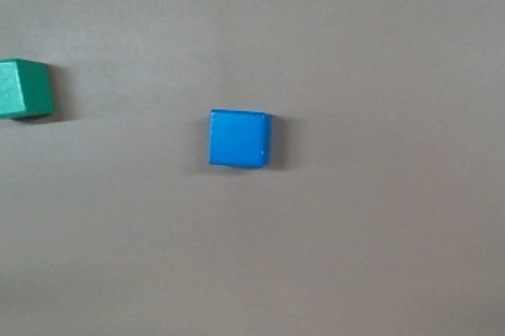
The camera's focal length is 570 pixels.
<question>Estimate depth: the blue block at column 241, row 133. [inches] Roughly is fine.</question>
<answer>Approximately 20 inches.</answer>
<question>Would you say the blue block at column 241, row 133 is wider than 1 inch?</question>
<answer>Yes.</answer>
